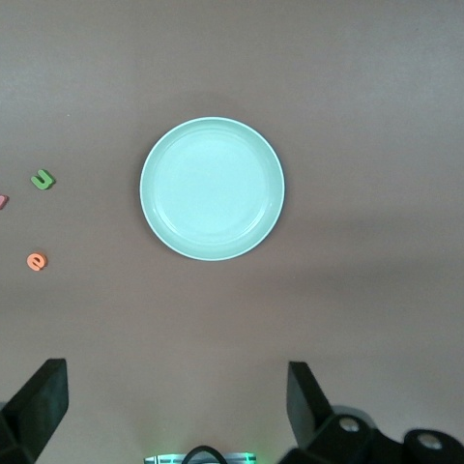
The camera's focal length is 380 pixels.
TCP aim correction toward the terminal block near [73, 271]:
can't see any terminal block
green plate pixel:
[212, 188]
